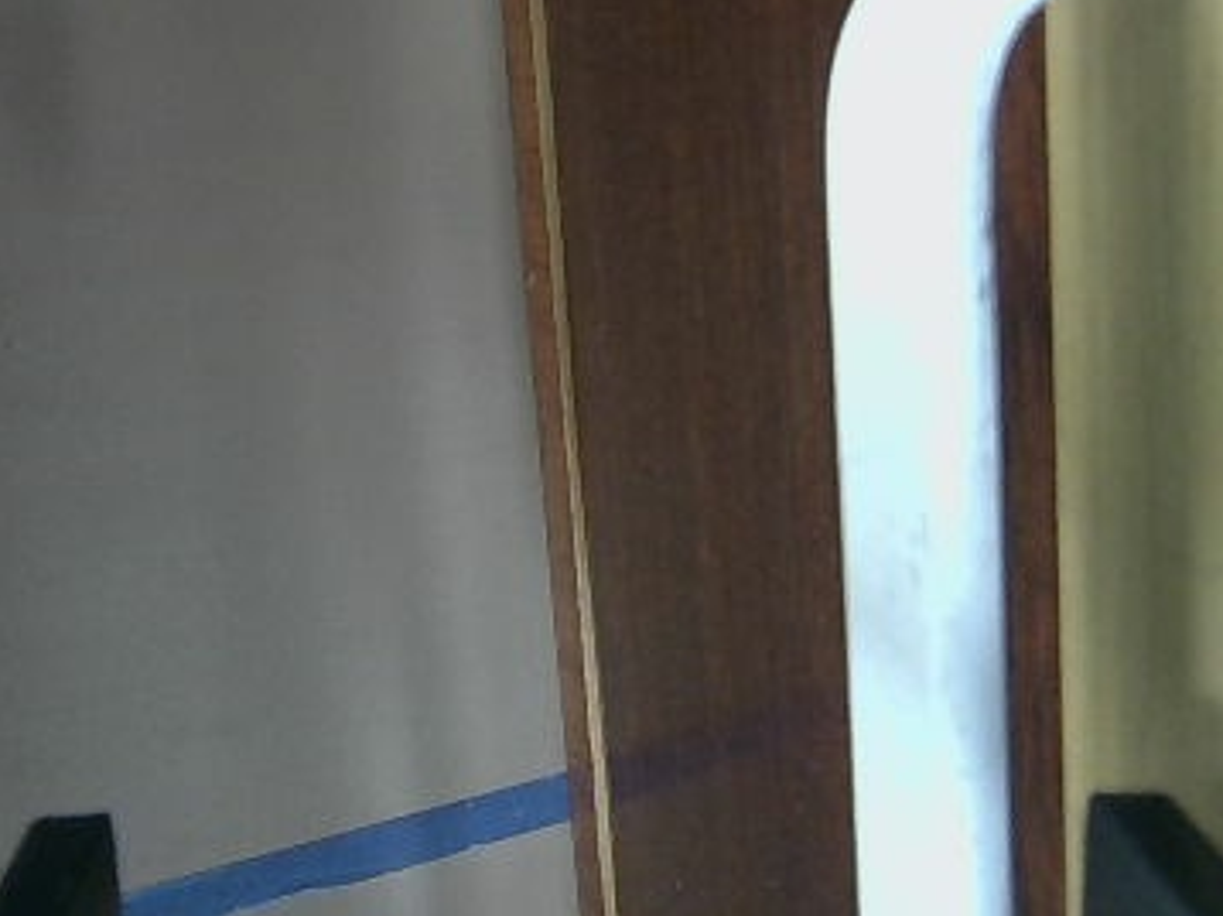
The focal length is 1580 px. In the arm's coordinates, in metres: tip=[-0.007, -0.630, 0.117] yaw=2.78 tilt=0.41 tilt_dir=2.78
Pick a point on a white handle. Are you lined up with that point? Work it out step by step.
White handle: pixel (941, 11)
Spot straight below the gripper: (258, 542)
Gap right in the image ~ 0.013 m
Gap up in the image ~ 0.081 m
Image right, in the arm's axes = (cos(yaw), sin(yaw)) = (cos(2.78), sin(2.78)) = (-0.935, 0.354)
Image up, in the arm's axes = (-sin(yaw), cos(yaw)) = (-0.354, -0.935)
Move = gap right * image right + gap up * image up = 0.013 * (-0.935, 0.354) + 0.081 * (-0.354, -0.935) = (-0.041, -0.071) m
New position = tip + move = (-0.007, -0.630) + (-0.041, -0.071) = (-0.048, -0.701) m
Distance to move = sqrt((-0.041)**2 + (-0.071)**2) = 0.082 m
Lined up (within 0.02 m)? 0.082 >= 0.02, so no
